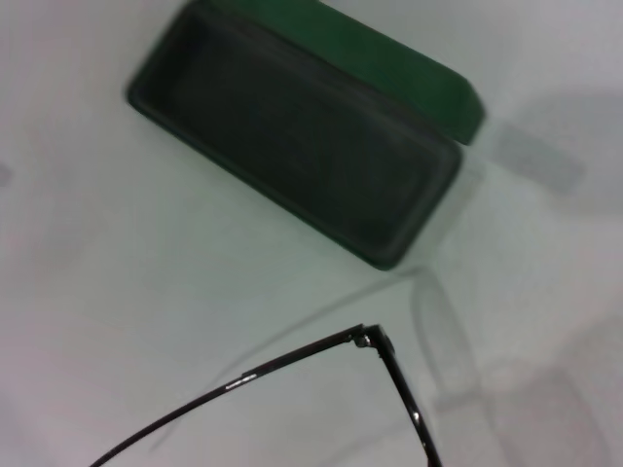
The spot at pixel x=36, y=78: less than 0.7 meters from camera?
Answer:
Yes.
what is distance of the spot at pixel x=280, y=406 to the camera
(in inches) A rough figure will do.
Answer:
Estimated at 11 inches.
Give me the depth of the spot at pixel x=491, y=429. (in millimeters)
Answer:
Somewhere near 253 millimeters.
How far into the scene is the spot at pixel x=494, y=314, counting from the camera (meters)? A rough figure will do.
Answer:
Somewhere near 0.26 meters.
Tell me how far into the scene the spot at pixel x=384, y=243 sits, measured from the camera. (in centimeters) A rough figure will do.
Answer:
That's 27 centimeters.
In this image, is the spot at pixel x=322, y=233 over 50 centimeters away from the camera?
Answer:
No.
